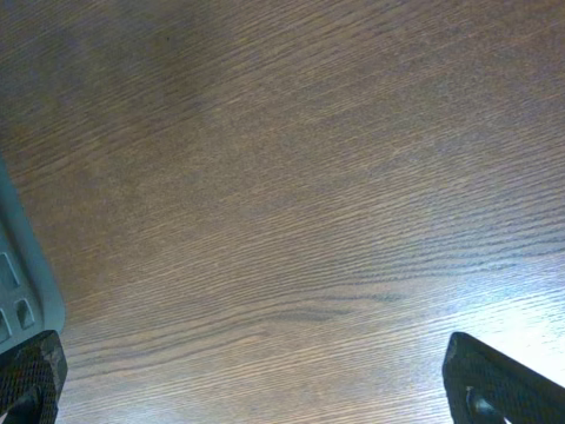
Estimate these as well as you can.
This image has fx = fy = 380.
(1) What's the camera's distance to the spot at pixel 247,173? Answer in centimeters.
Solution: 27.5
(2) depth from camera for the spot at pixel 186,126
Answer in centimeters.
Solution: 27.8
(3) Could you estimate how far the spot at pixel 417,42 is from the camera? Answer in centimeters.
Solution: 25.1
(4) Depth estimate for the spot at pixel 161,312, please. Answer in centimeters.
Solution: 29.6
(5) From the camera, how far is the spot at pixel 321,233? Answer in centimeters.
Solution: 27.2
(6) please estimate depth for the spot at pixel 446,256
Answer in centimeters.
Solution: 26.2
